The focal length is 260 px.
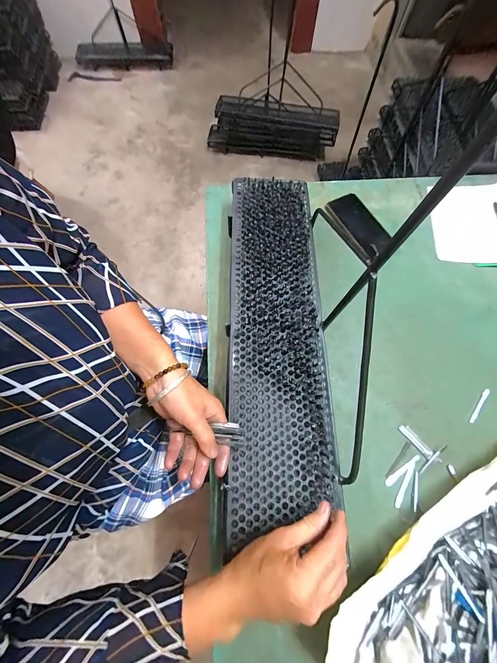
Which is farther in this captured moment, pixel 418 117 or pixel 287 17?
pixel 287 17

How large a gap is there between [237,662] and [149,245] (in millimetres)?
1343

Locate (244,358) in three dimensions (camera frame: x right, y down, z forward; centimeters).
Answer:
(-0.6, 4.0, 38.9)

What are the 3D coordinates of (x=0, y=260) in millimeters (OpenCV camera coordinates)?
(-189, -55, 200)

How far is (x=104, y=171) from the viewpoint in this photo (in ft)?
4.963

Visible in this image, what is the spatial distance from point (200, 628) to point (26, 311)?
0.309 metres

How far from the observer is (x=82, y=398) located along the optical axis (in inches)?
9.78

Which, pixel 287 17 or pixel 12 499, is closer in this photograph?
pixel 12 499

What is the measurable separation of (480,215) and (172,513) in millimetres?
1207

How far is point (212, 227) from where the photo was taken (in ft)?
1.805

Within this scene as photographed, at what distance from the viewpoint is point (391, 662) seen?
11.93 inches

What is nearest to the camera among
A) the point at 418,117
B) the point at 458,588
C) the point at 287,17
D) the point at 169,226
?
the point at 458,588

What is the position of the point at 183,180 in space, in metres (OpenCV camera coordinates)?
(-0.360, -0.841, 1.452)

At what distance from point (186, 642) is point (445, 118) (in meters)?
1.480

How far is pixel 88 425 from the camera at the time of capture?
10.22 inches

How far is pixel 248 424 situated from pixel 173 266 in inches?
39.82

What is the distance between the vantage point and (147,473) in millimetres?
389

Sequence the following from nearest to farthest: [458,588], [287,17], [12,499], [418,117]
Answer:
[12,499]
[458,588]
[418,117]
[287,17]

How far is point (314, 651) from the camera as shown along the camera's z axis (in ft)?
1.070

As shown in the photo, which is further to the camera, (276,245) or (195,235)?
(195,235)

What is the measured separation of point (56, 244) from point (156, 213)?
1.276m

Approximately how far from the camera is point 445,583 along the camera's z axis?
13.16 inches

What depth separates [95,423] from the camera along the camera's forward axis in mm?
266
